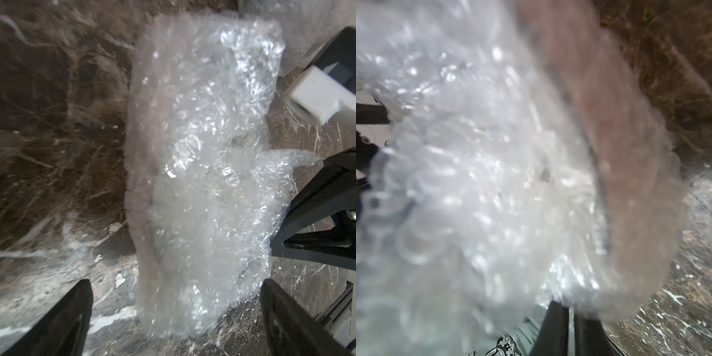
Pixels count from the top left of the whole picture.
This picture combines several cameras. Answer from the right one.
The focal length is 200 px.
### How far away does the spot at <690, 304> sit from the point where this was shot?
About 11.7 centimetres.

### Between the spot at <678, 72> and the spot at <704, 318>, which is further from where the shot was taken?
The spot at <704, 318>.

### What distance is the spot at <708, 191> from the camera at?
7.6 centimetres or so.

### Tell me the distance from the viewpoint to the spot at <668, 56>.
Close to 6.6 centimetres.

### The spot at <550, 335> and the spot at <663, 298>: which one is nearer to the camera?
The spot at <550, 335> is the nearer one.

